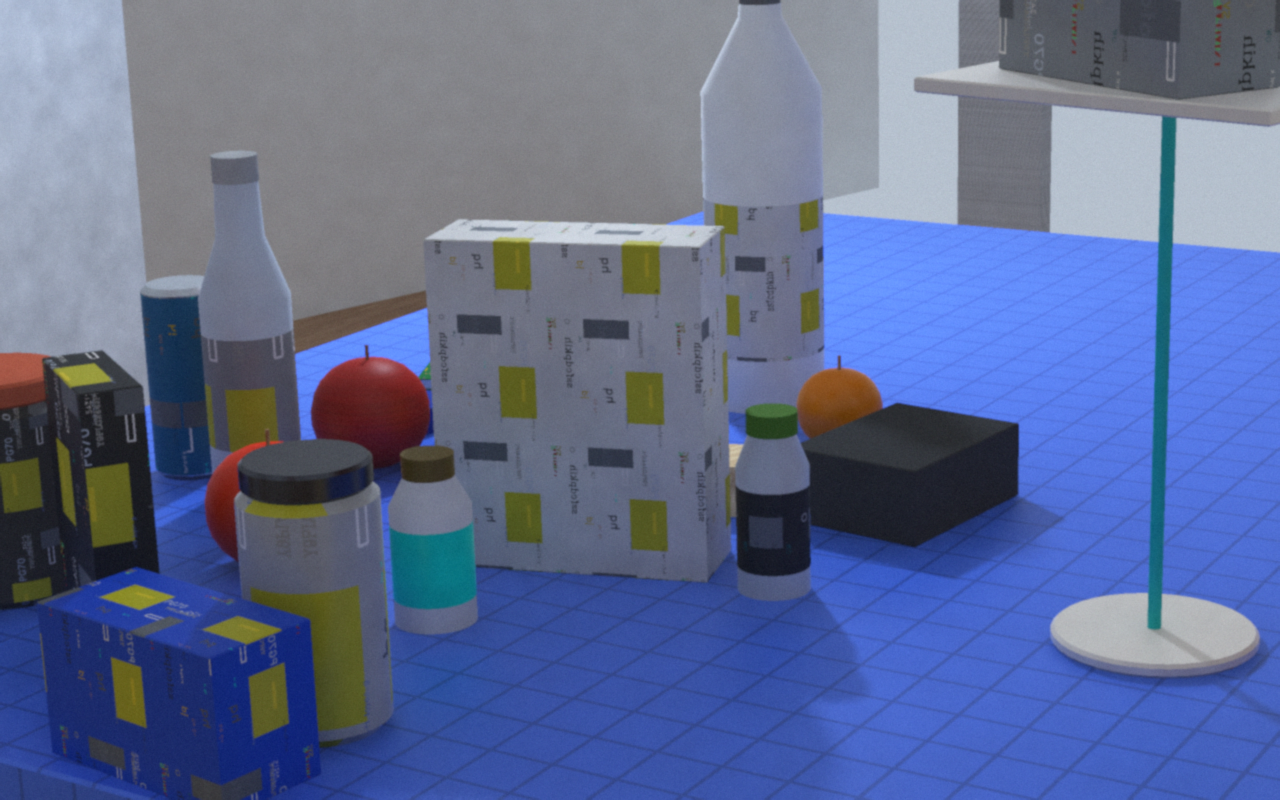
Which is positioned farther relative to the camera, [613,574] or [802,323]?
[802,323]

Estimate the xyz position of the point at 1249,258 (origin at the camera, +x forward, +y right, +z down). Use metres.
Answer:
(2.204, 0.565, -0.131)

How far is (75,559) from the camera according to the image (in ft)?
4.267

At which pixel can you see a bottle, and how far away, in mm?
[432,545], 1320 mm

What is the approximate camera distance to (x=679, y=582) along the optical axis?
1.404 meters

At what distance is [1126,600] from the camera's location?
1.330 metres

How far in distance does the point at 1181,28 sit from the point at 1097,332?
857 mm

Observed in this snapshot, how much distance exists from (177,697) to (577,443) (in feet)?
1.174

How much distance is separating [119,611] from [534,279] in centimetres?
34.4

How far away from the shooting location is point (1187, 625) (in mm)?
1291

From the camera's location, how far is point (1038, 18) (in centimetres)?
120.6

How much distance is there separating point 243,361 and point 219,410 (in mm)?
39

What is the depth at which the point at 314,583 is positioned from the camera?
115.8cm

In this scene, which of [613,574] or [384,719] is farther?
[613,574]

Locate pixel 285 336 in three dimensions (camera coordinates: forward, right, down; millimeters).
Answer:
(1547, -230, -41)

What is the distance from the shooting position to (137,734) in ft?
3.736

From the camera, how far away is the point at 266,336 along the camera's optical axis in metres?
1.534

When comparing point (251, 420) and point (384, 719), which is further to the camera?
point (251, 420)
